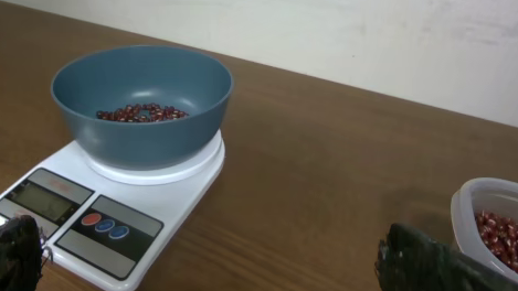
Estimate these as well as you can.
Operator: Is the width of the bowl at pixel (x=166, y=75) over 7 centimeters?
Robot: Yes
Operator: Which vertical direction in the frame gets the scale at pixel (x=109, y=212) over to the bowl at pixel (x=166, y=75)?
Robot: Up
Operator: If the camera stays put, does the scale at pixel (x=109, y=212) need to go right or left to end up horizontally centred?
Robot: Right
